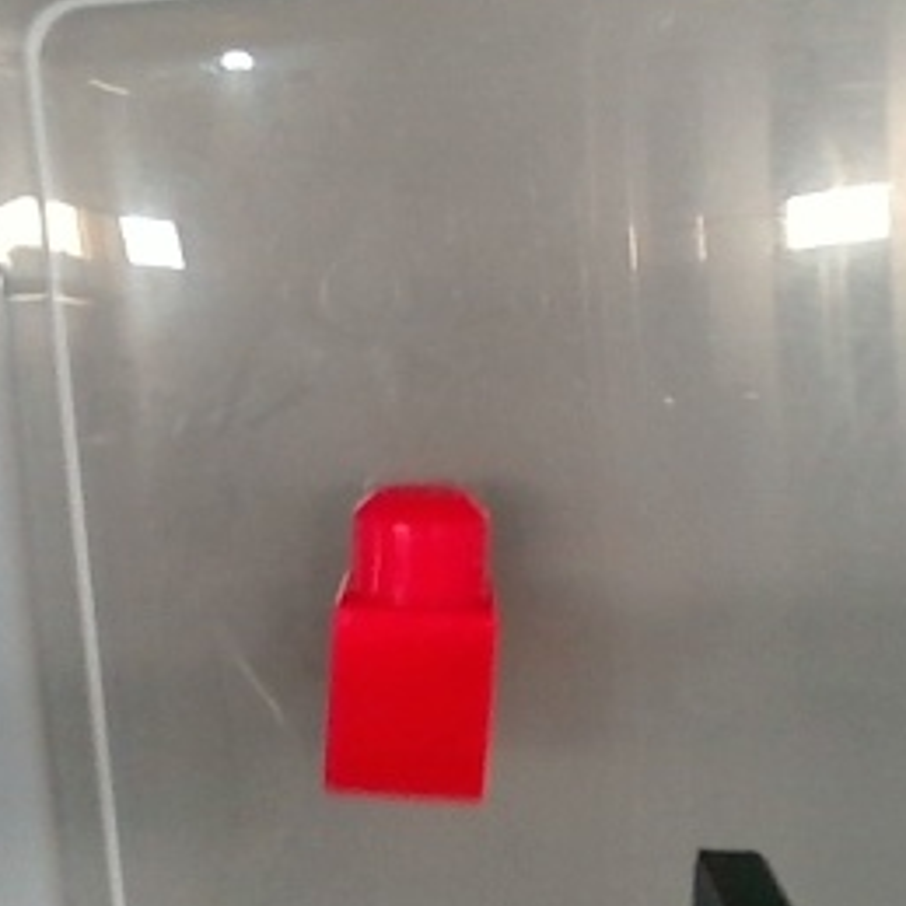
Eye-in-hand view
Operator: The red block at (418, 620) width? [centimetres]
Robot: 3.0 cm or so.
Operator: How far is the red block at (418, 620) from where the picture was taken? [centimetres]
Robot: Depth: 25.2 cm.
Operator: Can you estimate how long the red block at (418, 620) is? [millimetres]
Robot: I'd put the red block at (418, 620) at 58 mm.
